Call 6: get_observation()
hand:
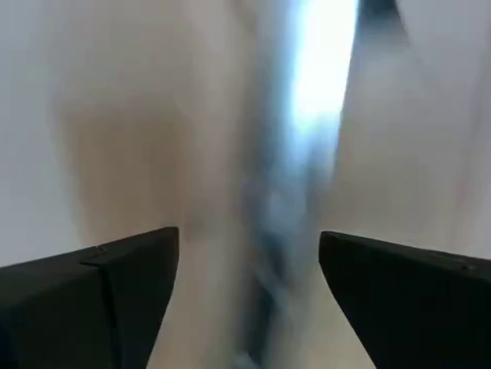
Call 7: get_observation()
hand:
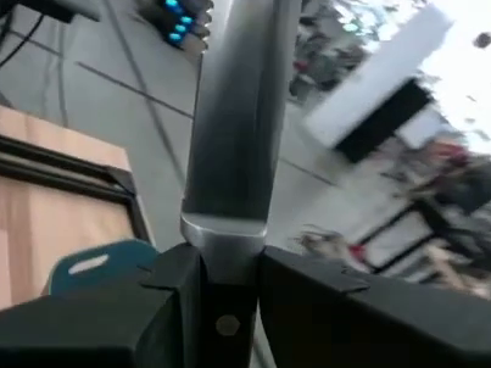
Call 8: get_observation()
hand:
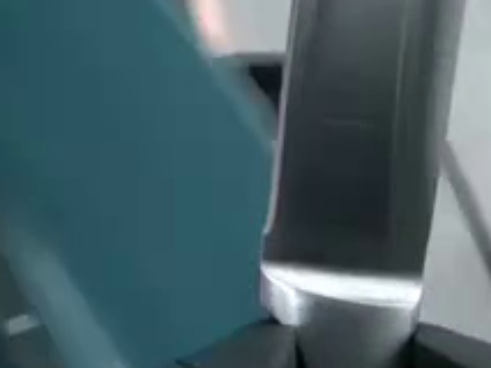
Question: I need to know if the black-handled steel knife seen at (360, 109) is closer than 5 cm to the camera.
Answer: No

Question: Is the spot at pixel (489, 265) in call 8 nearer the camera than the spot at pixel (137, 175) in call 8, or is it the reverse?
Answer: The spot at pixel (137, 175) in call 8

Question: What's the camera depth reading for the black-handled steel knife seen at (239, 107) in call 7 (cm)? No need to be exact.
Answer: ~10 cm

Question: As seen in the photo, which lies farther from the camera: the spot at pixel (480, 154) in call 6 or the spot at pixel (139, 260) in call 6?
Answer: The spot at pixel (480, 154) in call 6

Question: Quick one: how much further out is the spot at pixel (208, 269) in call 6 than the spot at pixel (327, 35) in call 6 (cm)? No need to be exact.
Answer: ~2 cm

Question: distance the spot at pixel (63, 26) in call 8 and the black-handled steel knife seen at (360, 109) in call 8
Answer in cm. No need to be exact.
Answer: ~16 cm

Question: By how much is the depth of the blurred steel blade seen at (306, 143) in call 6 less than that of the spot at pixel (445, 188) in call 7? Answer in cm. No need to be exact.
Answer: 322 cm

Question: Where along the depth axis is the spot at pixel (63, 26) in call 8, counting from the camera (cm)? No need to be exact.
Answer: ~24 cm

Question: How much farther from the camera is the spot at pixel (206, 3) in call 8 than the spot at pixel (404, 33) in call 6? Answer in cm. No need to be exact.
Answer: 33 cm

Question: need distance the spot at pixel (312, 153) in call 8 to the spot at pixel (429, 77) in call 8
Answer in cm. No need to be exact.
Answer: ~2 cm

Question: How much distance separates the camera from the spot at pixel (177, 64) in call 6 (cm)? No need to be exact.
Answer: ~10 cm

